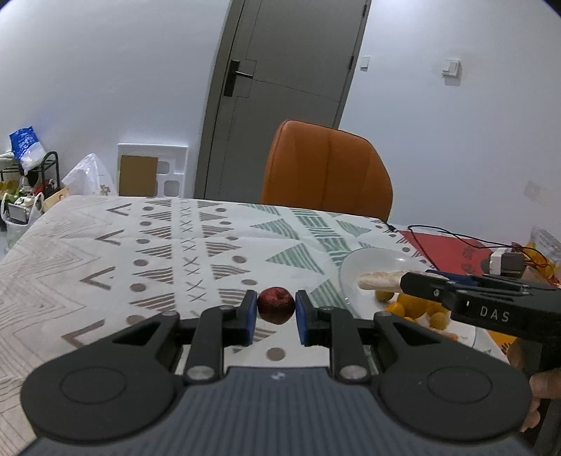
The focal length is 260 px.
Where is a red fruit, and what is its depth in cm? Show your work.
Location: (275, 301)
Endpoints: (276, 287), (276, 324)
Size in the image = 324 − 287 = 37 px
True size ≈ 2.0 cm
Depth = focal length × true size ÷ size in the image = 260 × 2.0 ÷ 37 = 14.1 cm
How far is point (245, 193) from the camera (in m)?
1.748
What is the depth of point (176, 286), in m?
0.262
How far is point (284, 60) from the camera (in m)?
1.354
